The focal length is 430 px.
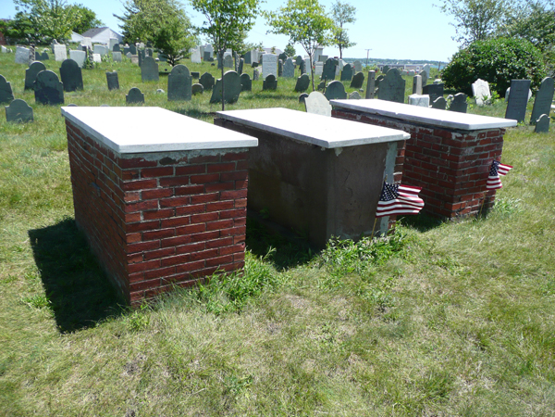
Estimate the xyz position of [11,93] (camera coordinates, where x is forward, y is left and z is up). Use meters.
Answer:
(11.39, 7.09, 3.07)

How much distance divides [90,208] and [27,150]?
4416 mm

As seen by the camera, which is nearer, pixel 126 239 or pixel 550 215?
pixel 126 239

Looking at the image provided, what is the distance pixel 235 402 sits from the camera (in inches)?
96.9

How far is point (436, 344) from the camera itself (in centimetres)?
304

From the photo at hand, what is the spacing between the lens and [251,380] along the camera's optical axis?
2.62 meters

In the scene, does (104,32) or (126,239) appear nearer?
(126,239)

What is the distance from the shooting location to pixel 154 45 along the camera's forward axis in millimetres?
22938

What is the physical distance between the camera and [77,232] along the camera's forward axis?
4781 millimetres

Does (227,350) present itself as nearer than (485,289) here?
Yes

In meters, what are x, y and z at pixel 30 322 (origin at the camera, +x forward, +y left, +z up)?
(3.13, 1.81, -0.83)

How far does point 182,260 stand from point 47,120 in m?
8.23

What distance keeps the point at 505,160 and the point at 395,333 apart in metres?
6.60

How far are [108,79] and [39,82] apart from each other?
11.7ft

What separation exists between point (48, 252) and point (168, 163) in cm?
209

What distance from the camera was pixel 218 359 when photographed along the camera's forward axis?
108 inches

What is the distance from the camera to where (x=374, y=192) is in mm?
4266

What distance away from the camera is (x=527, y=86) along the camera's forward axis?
12195 mm

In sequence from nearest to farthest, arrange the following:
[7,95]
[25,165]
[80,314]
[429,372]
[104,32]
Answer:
[429,372] → [80,314] → [25,165] → [7,95] → [104,32]

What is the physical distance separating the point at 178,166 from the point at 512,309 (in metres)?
2.86

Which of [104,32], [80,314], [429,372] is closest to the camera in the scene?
[429,372]

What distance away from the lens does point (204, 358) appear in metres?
2.74

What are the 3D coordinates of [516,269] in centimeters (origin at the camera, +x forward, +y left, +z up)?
(411, -230, -58)
